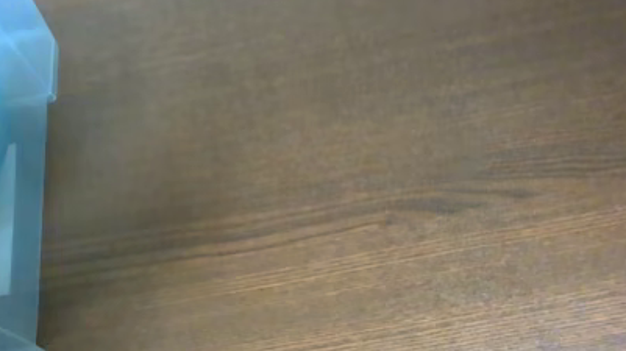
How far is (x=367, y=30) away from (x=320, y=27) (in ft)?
0.127

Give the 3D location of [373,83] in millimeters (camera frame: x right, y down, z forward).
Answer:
(46, -71, 403)

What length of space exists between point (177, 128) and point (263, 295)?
151 mm

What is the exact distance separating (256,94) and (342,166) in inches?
3.69

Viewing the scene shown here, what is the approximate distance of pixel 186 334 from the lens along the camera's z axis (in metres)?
0.320

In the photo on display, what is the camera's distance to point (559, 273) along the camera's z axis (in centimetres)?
32.8

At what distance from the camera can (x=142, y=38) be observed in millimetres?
439

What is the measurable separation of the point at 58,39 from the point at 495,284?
1.346 feet

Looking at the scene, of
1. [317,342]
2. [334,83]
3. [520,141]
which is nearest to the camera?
[317,342]

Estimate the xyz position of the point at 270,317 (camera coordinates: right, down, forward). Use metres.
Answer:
(-0.028, 0.092, 0.323)

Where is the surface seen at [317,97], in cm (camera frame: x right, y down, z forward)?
(0.3, -6.0, 40.0)

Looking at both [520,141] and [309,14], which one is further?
[309,14]

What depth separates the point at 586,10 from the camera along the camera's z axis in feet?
1.391

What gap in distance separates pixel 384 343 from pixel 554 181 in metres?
0.163

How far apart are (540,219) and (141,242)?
0.900 feet

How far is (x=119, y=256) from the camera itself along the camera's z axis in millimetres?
347

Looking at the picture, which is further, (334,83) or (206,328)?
(334,83)

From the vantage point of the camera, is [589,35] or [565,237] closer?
[565,237]

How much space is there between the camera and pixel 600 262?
12.98 inches

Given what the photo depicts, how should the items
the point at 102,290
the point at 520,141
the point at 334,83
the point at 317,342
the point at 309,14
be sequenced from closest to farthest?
the point at 317,342
the point at 102,290
the point at 520,141
the point at 334,83
the point at 309,14

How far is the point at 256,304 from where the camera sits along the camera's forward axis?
0.327 meters

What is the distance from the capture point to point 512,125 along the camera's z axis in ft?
1.244

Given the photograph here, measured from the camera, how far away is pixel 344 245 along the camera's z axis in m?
0.343
